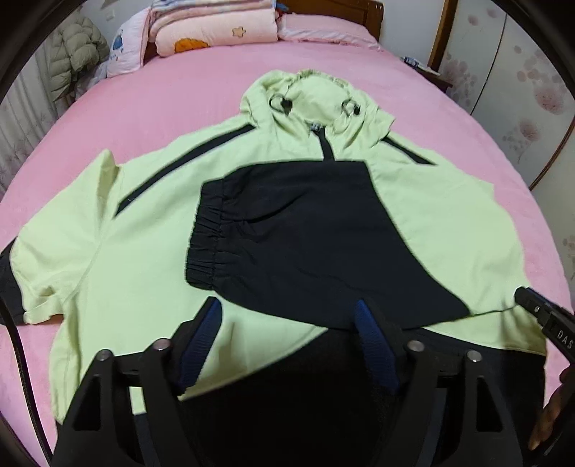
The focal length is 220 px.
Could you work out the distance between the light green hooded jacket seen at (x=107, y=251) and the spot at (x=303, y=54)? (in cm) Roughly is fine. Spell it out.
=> Eighty-six centimetres
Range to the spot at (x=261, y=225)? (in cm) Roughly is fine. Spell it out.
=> Nineteen centimetres
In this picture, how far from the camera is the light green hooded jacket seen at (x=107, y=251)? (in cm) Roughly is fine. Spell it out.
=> Fifteen centimetres
